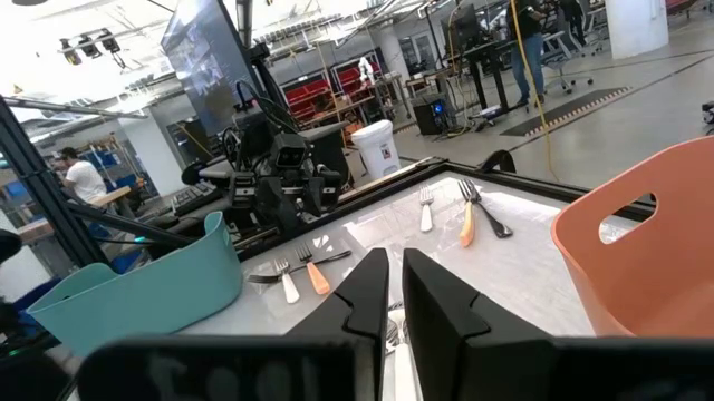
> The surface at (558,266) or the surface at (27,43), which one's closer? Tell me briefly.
The closer one is the surface at (558,266).
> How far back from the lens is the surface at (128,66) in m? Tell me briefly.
Close to 4.54 m.
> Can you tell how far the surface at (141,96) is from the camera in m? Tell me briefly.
Its depth is about 4.69 m.
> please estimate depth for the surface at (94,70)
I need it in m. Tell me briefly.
4.42 m or so.
